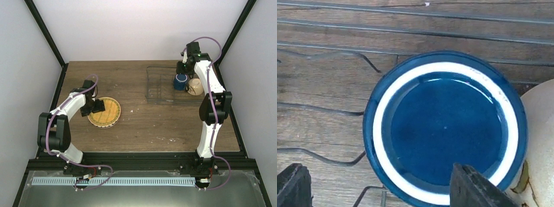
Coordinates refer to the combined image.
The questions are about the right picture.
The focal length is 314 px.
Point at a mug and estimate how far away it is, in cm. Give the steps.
Position in the image: (445, 129)
Edges: (367, 158), (521, 100)
Apparent size = sqrt((521 - 367)**2 + (158 - 100)**2) = 165 px
True size ~ 8.2 cm
Distance = focal length * true size / apparent size = 314 * 8.2 / 165 = 15.6 cm
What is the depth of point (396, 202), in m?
0.26
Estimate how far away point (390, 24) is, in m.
0.27
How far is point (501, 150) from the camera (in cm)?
14.9
